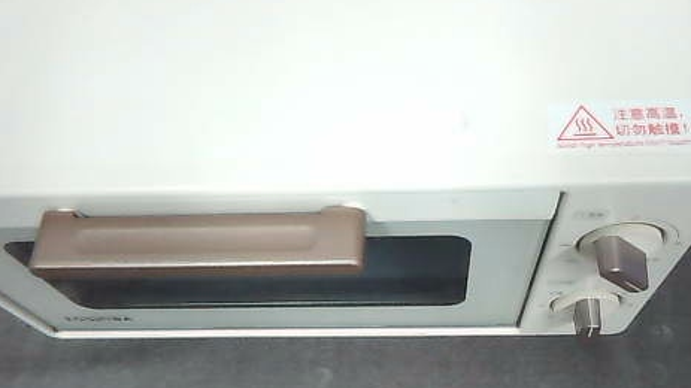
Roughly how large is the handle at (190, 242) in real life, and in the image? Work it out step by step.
Real size ≈ 13.2 cm
Endpoints: (34, 245), (362, 240)
Size in pixels = √((362 - 34)² + (245 - 240)²) = 328 px
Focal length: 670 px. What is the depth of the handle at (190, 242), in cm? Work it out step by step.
Distance from the camera = focal length · real size / size in pixels = 670 · 13.2 / 328 = 27.0 cm
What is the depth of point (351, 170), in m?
0.259
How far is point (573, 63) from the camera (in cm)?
27.3
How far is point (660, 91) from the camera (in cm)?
26.7
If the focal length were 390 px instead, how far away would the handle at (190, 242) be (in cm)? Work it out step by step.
Distance from the camera = focal length · real size / size in pixels = 390 · 13.2 / 328 = 15.7 cm
